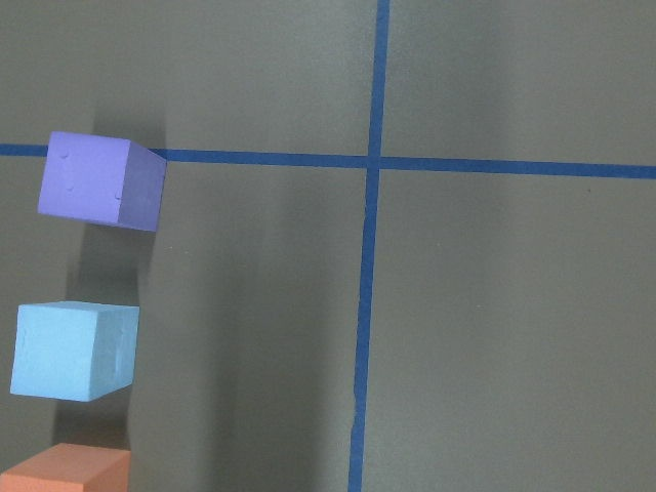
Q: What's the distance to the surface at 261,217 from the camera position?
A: approx. 38.1 cm
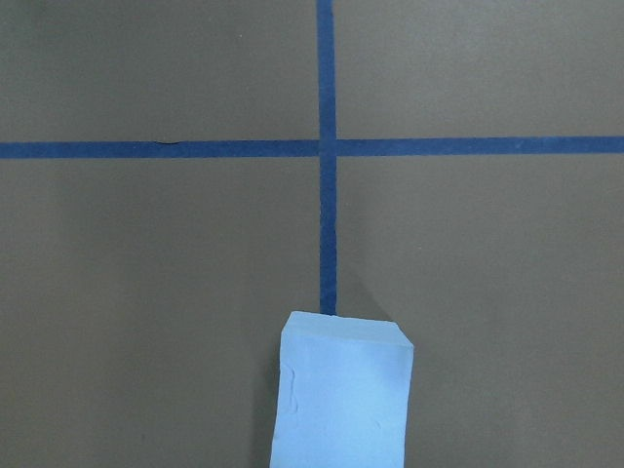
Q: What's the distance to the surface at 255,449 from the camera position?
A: approx. 25.9 cm
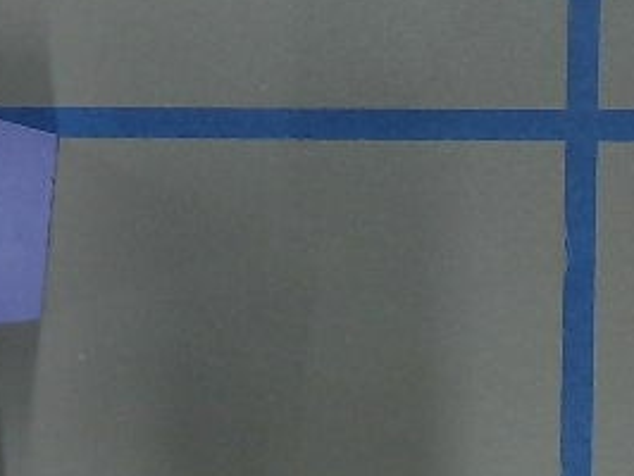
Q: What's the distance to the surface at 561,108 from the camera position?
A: approx. 34.2 cm
